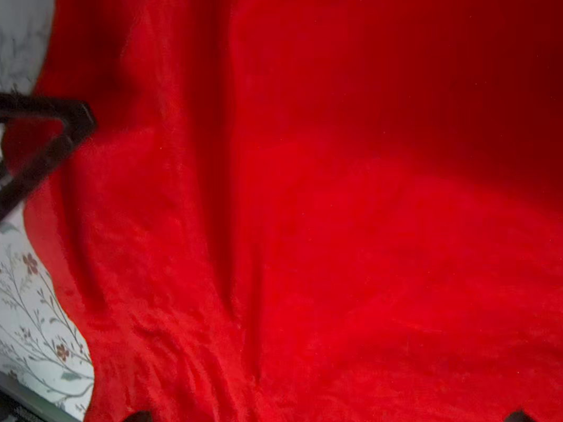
### Estimate the true distance between the spot at [426, 318] and the spot at [419, 51].
Options: 122 millimetres | 86 millimetres | 173 millimetres | 60 millimetres
122 millimetres

### From this vantage point, how far off is the spot at [457, 6]?
Options: 1366 millimetres | 149 millimetres | 312 millimetres | 653 millimetres
149 millimetres

### How much distance lies between the spot at [507, 219] and the spot at [59, 204], point to point?
Options: 175 millimetres | 277 millimetres
277 millimetres

### depth from camera for the spot at [426, 318]
Options: 349 millimetres | 173 millimetres | 706 millimetres | 85 millimetres
173 millimetres

### Report the depth value at the spot at [241, 237].
Options: 123 millimetres | 217 millimetres
217 millimetres

### Estimate the distance between the camera and the spot at [61, 256].
Options: 49 millimetres | 273 millimetres | 87 millimetres | 154 millimetres
273 millimetres

### From where this photo was taken, how far away is the spot at [59, 204]?
Options: 162 millimetres | 99 millimetres | 434 millimetres | 265 millimetres
265 millimetres

